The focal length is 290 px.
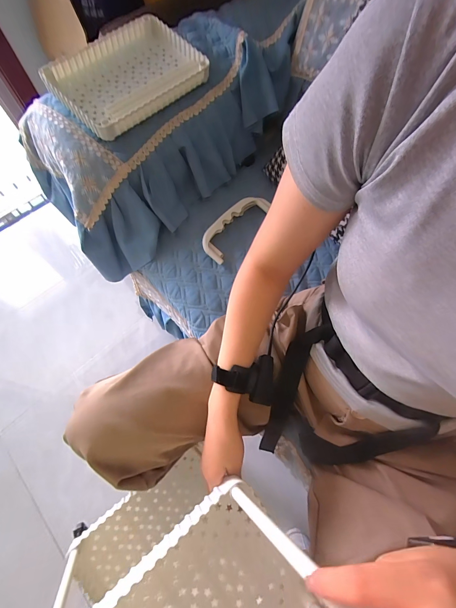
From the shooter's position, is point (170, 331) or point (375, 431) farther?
point (170, 331)

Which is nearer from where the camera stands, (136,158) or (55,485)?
(136,158)

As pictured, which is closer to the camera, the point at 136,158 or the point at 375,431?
the point at 375,431

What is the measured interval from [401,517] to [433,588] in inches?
9.50

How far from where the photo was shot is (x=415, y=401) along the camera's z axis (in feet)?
1.025

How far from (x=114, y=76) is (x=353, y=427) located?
0.814m

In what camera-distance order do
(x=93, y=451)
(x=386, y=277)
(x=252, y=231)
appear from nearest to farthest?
(x=386, y=277)
(x=93, y=451)
(x=252, y=231)

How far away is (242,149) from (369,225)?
0.599 meters

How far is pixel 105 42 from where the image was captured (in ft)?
2.091

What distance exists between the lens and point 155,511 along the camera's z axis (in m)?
0.560

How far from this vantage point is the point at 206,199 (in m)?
0.689

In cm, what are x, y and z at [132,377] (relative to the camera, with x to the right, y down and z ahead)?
(-13.8, 10.7, 42.0)

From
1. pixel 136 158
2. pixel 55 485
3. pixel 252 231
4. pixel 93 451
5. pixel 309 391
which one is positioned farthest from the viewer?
pixel 55 485

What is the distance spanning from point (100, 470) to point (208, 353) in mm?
212

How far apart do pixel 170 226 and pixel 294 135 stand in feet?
1.442

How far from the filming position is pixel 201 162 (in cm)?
67.5

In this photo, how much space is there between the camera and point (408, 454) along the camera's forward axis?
0.382 metres

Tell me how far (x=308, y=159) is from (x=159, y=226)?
1.491 feet

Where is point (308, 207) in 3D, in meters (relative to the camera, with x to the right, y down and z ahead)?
(0.074, -0.088, 0.265)

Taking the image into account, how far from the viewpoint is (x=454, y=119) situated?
153mm

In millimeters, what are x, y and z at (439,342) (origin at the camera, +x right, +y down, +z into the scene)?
(157, 28, 214)

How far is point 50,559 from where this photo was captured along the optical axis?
2.328ft

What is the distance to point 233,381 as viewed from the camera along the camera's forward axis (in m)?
0.380
